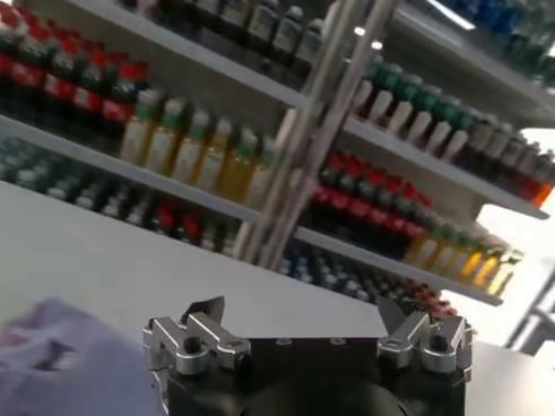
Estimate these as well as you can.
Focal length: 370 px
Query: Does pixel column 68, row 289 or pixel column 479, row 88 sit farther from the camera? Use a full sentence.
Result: From the camera's viewpoint, the farther of pixel column 68, row 289 and pixel column 479, row 88 is pixel column 479, row 88.
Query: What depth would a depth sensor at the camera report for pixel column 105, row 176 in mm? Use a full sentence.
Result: The camera is separated from pixel column 105, row 176 by 1252 mm.
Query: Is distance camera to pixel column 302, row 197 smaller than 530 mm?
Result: No
